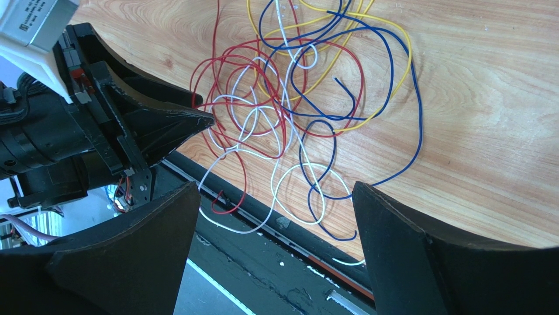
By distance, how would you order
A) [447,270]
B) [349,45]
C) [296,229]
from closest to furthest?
[447,270]
[349,45]
[296,229]

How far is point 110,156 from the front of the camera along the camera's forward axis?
221mm

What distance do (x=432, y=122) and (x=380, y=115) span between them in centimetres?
4.1

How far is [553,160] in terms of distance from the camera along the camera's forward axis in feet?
0.62

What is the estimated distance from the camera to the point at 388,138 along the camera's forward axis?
243 mm

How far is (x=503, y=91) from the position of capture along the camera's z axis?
7.67 inches

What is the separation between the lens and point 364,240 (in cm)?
12.9

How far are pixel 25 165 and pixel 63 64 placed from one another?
0.265 ft

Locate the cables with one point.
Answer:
[295, 98]

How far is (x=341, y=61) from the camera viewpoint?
0.25m

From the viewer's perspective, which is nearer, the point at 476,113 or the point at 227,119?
the point at 476,113

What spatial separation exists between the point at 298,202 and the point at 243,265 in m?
0.13

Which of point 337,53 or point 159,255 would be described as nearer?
point 159,255

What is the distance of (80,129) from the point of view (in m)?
0.20

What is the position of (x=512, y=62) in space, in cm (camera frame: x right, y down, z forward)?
(16.1, -6.4, 18.9)

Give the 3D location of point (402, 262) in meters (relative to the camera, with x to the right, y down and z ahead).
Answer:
(0.040, 0.033, 0.089)

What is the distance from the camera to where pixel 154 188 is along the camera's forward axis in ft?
1.48

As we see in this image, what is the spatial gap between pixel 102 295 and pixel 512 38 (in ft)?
0.85
